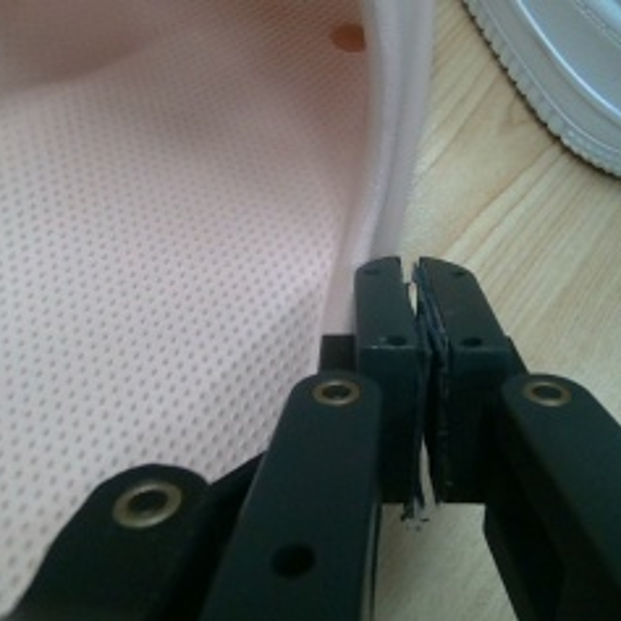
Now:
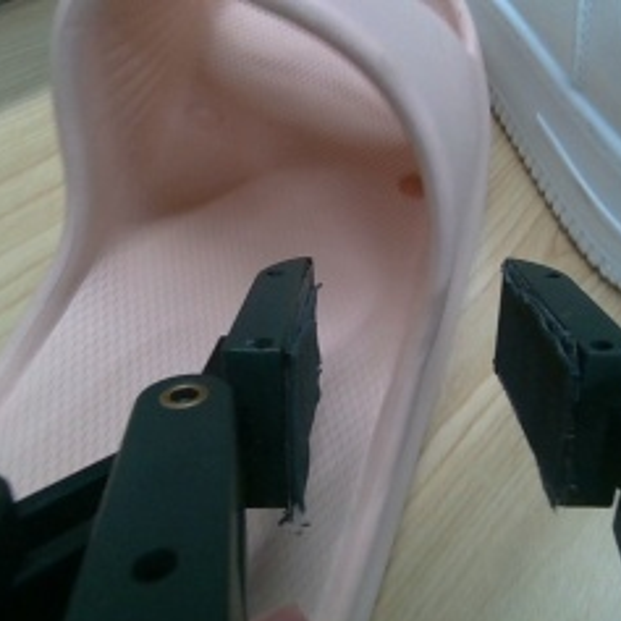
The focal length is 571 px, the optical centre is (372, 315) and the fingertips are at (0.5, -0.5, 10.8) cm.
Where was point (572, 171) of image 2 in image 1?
[530, 24]
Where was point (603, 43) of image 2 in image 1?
out of view
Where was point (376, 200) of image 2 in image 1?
[306, 57]
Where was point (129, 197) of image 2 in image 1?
out of view
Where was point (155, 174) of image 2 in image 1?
[23, 26]
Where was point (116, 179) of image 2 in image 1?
out of view
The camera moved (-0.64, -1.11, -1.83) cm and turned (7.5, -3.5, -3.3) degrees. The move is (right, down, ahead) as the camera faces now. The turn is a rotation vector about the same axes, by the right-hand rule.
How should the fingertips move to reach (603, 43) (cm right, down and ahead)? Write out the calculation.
In image 1: out of view, so can't triangulate
Depth ≈ 15.5 cm
Right of the camera ≈ 6.4 cm
Down from the camera ≈ -7.5 cm
From the fingertips = (right, down, depth) - fingertips = (6.4, -7.5, 15.5) - (0.5, -0.5, 10.8) = (5.9, -7.0, 4.7) cm
Between the fingers? no
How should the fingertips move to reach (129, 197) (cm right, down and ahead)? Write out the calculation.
In image 1: out of view, so can't triangulate
Depth ≈ 15.5 cm
Right of the camera = (x - centre x) * depth / focal length = (129 - 372) * 15.5 / 571 = -6.6 cm
Down from the camera = (y - centre y) * depth / focal length = (197 - 315) * 15.5 / 571 = -3.2 cm
From the fingertips = (right, down, depth) - fingertips = (-6.6, -3.2, 15.5) - (0.5, -0.5, 10.8) = (-7.1, -2.7, 4.7) cm
Between the fingers? no
